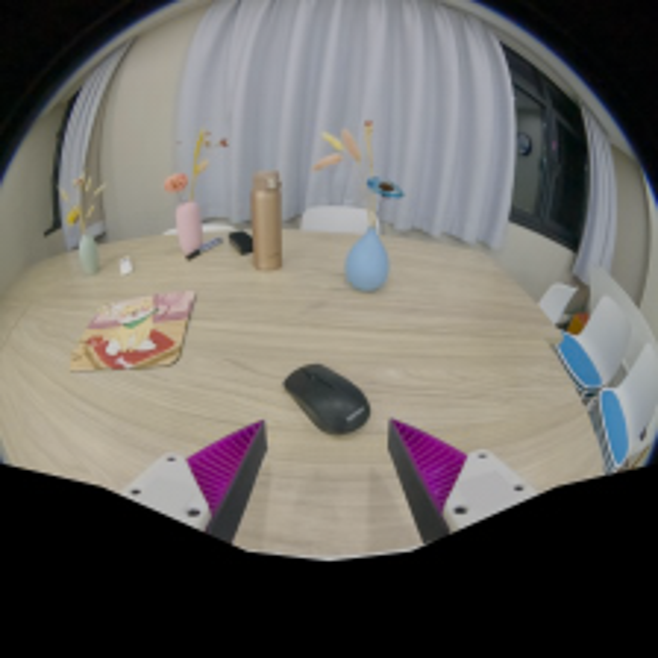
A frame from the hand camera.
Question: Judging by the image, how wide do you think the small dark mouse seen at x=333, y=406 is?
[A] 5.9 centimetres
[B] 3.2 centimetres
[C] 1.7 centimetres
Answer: A

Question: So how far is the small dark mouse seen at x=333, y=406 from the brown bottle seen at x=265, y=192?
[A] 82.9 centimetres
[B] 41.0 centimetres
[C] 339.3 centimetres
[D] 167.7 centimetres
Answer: B

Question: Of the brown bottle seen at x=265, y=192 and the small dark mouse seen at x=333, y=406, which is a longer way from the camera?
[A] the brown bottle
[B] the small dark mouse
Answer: A

